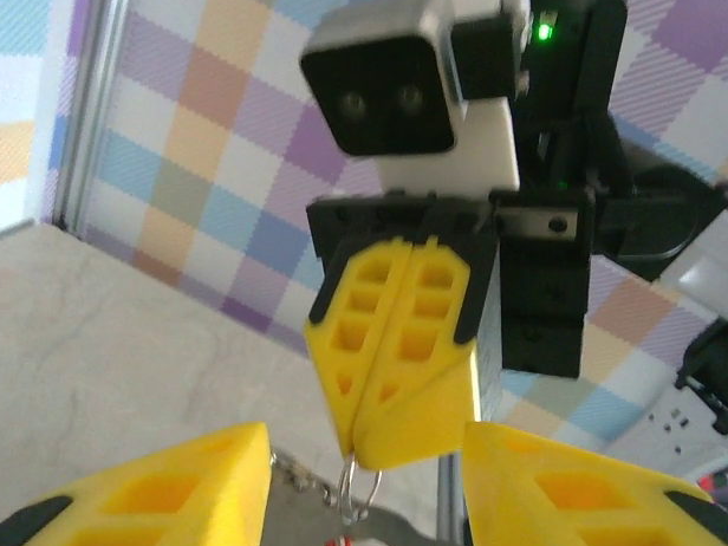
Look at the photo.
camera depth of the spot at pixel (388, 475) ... 620 mm
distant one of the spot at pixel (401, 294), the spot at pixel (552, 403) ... the spot at pixel (552, 403)
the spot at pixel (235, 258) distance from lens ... 770 mm
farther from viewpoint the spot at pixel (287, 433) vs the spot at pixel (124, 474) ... the spot at pixel (287, 433)
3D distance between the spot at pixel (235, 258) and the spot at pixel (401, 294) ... 675 mm
